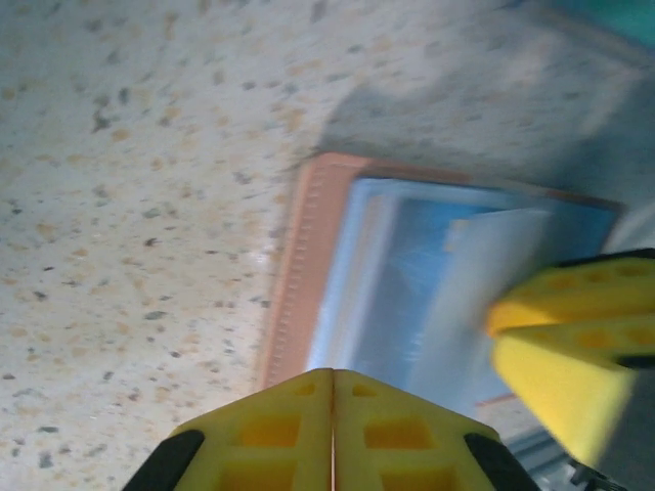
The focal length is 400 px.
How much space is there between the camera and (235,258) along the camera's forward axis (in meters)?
0.104

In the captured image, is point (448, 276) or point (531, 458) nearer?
point (448, 276)

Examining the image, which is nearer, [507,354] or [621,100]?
[507,354]

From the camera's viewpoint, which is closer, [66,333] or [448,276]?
[66,333]

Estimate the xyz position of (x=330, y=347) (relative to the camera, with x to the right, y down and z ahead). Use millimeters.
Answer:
(1, 33, 127)

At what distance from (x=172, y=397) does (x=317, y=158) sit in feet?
0.256

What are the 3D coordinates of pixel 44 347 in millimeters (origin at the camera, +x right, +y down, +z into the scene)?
(-64, 23, 90)

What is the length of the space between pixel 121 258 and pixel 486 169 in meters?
0.115

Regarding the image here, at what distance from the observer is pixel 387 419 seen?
0.071 m

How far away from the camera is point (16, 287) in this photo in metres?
0.082

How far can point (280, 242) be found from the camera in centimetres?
10.9

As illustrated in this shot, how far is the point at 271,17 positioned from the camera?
85mm

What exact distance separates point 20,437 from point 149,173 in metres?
0.072

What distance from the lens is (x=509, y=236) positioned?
143 mm

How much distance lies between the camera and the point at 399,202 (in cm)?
11.7

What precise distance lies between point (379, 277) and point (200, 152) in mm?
64

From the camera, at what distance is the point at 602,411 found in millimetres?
107

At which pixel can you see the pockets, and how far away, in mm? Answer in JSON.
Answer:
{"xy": [409, 276], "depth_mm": 127}
